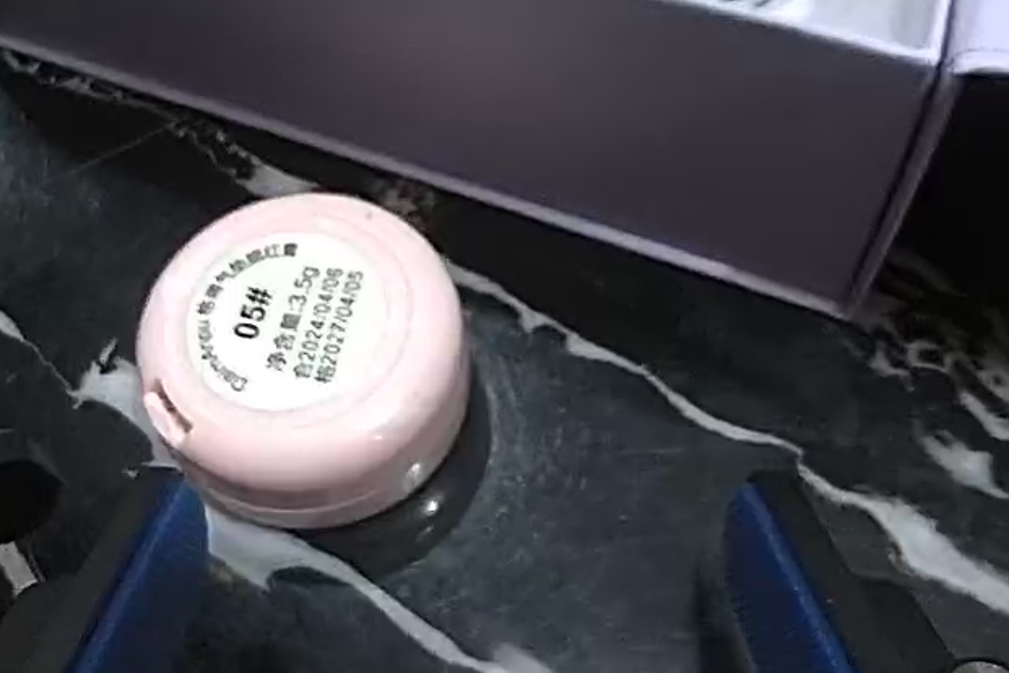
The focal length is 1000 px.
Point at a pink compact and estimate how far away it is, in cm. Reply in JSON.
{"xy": [301, 343], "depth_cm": 13.7}
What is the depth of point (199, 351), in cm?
13.7
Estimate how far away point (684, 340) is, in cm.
15.7
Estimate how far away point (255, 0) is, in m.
0.159
